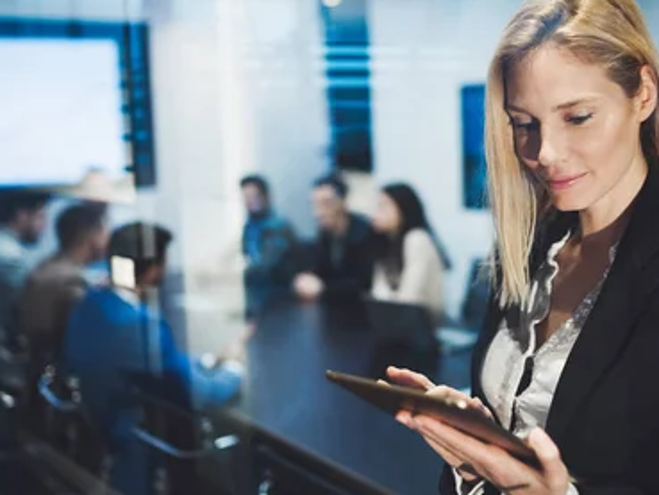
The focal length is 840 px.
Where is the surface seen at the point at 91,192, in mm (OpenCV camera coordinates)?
(-762, -179, 2792)

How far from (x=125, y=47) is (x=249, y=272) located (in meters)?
0.87

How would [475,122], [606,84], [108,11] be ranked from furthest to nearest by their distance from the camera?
[108,11] > [475,122] > [606,84]

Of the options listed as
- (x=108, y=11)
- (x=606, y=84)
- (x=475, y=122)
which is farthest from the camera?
(x=108, y=11)

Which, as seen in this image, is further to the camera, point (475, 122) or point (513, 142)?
point (475, 122)

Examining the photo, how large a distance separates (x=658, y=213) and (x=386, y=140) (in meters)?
2.33

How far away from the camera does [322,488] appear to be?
2.10 metres

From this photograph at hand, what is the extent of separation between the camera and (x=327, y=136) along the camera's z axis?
2925mm

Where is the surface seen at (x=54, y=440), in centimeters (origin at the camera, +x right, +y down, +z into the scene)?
(-91, 64, 292)

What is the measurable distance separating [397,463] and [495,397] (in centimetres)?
92

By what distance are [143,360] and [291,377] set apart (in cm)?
48

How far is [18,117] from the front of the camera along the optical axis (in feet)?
8.99

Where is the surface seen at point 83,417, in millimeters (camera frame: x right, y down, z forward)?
(-800, 553, 2842)

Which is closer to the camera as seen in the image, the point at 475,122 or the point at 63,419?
the point at 475,122

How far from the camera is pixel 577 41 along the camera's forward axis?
0.98 meters

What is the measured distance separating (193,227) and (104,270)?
0.32 metres

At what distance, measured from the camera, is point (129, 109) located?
8.86 ft

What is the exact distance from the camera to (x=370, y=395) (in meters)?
0.91

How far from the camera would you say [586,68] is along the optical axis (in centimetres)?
98

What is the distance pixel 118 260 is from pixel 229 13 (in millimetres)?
875

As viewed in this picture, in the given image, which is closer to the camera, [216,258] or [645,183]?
[645,183]

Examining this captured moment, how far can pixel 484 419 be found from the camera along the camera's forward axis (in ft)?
2.71

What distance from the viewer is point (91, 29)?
2700 millimetres
